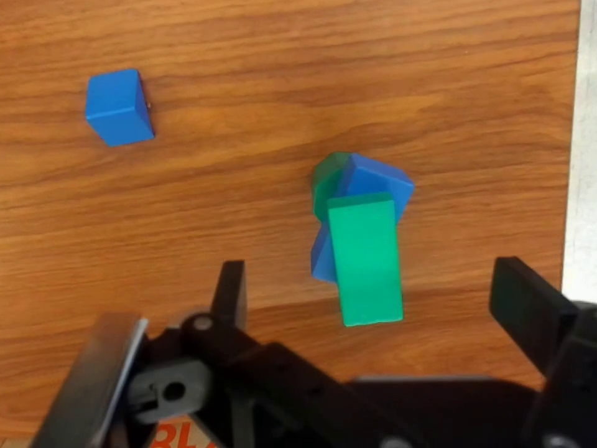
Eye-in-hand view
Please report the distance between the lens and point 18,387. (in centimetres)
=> 33.8
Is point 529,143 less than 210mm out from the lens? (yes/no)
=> no
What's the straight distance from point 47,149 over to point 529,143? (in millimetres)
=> 291
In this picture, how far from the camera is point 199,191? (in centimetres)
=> 28.4
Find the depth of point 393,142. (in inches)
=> 10.9
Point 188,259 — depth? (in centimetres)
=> 29.9
